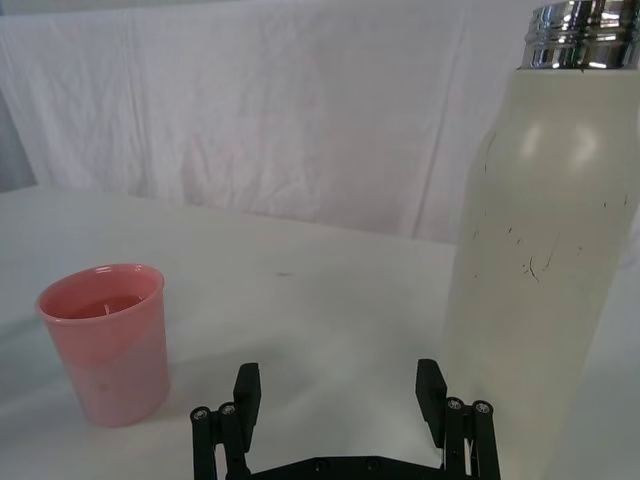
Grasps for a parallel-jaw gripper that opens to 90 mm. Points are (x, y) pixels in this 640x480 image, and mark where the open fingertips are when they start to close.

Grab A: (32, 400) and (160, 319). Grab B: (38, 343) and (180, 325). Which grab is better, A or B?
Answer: B

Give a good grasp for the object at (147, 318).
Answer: [[26, 354], [186, 309]]

